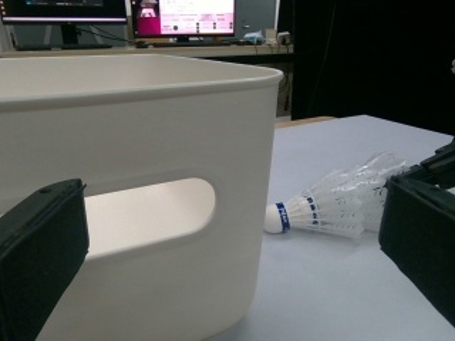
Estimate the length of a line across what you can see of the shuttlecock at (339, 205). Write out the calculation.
Real span ≈ 5.8 cm
Endpoints: (328, 174), (351, 237)
Span in the image = √((351 - 328)² + (237 - 174)²) = 67 px
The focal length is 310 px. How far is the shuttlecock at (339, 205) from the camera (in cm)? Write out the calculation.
Distance from the camera = focal length · real span / span in the image = 310 · 5.8 / 67 = 26.8 cm
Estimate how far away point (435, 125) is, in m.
1.072
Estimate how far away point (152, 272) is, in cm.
13.6
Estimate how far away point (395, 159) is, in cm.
28.0
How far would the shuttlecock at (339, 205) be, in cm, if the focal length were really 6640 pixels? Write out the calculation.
Distance from the camera = focal length · real span / span in the image = 6640 · 5.8 / 67 = 574.8 cm
